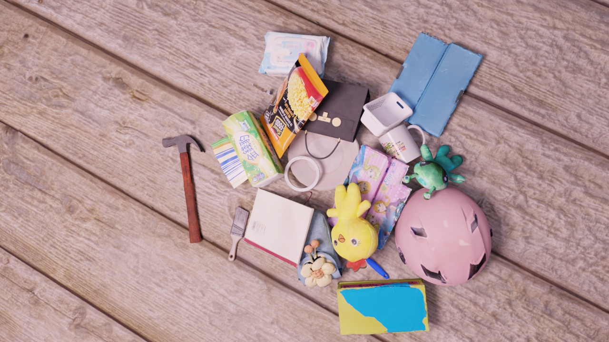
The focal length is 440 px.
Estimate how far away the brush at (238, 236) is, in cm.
119.2
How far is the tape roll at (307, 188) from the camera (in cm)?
113.9
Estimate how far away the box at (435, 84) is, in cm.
111.4
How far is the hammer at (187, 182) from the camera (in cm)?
121.0
